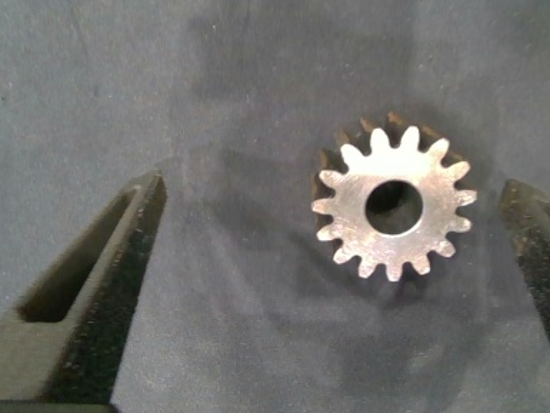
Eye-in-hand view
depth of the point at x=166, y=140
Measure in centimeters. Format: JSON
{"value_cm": 14.0}
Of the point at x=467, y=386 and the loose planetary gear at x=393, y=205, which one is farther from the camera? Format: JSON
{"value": "point at x=467, y=386"}
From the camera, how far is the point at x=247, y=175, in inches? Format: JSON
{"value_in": 5.6}
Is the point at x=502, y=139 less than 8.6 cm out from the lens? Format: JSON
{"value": false}
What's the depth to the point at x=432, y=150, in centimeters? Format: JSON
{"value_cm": 11.5}
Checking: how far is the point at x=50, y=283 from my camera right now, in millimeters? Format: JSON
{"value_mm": 87}
